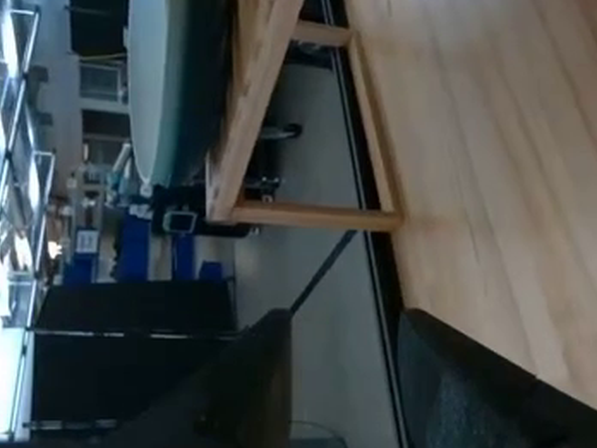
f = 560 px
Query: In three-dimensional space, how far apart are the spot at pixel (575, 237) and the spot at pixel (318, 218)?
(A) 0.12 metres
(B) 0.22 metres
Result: B
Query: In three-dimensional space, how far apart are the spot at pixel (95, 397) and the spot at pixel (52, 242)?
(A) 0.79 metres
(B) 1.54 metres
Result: B
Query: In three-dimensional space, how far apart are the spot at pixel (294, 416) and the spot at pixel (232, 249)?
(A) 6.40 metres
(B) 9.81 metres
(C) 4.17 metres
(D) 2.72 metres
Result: D
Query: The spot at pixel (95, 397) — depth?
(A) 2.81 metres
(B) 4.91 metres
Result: B
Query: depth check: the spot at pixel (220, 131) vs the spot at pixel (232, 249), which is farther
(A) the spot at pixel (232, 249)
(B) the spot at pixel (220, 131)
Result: A
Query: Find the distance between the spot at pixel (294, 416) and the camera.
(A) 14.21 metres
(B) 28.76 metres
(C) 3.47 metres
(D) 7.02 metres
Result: C
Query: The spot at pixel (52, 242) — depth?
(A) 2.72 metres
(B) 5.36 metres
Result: B
